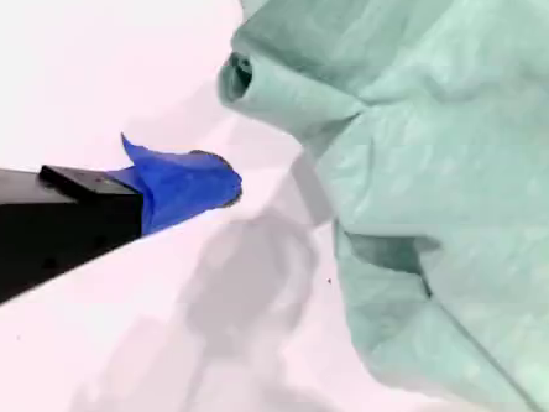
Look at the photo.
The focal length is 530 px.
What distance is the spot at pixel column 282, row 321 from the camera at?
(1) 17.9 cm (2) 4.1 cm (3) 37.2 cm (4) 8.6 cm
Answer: (1) 17.9 cm
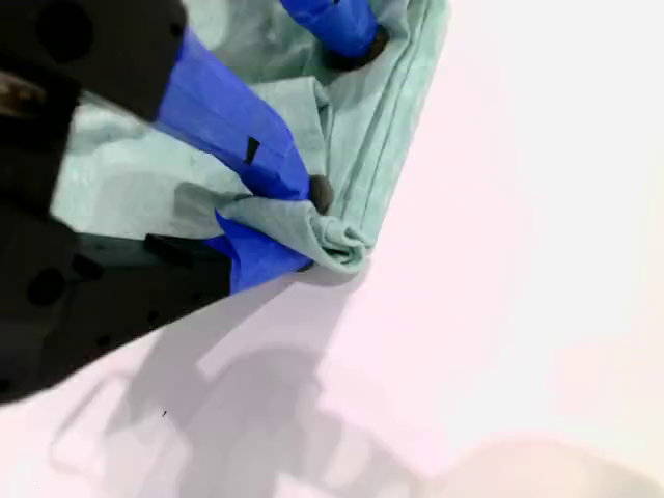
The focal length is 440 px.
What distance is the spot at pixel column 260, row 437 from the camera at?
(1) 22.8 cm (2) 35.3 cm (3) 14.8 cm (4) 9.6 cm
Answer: (3) 14.8 cm
